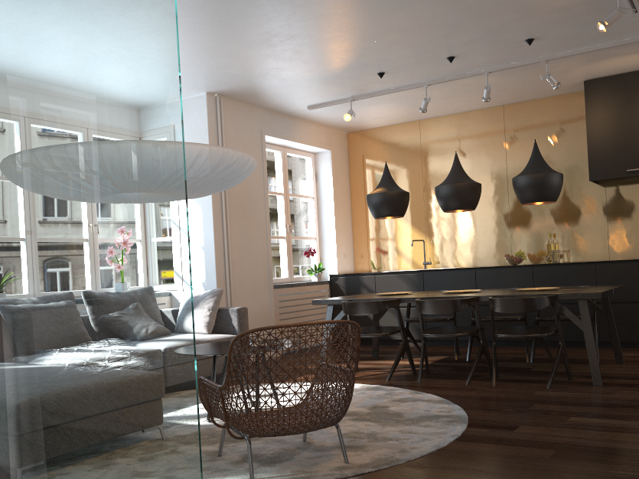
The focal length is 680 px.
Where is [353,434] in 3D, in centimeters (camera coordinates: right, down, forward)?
(19, 111, 381)

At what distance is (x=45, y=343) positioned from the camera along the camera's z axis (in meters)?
2.70

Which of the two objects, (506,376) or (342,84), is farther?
(342,84)

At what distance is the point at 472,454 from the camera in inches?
130

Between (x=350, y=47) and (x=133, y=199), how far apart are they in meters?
3.70

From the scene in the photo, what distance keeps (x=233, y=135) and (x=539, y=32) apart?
3159 mm

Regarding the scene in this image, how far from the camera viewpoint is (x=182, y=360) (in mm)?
2307

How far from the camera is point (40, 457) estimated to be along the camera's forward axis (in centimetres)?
272

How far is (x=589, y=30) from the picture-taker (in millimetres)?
5632

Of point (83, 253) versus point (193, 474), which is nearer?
point (193, 474)

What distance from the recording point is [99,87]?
99.7 inches

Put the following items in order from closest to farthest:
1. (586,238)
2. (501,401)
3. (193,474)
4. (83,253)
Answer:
(193,474)
(83,253)
(501,401)
(586,238)

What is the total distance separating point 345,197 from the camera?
29.8 feet

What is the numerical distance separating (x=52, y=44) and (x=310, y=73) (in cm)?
393

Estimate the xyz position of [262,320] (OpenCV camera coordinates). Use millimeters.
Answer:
(-618, 882, 7344)

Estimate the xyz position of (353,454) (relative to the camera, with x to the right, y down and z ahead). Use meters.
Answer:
(0.17, 1.09, 3.37)

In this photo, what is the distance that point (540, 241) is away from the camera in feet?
25.8

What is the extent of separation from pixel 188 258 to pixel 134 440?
72 centimetres

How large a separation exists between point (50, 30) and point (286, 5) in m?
2.37

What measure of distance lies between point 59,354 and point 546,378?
393 cm

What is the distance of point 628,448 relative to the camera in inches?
128

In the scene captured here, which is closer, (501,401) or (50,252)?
(50,252)

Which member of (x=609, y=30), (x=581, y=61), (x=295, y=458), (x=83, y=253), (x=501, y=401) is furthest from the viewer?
(x=581, y=61)
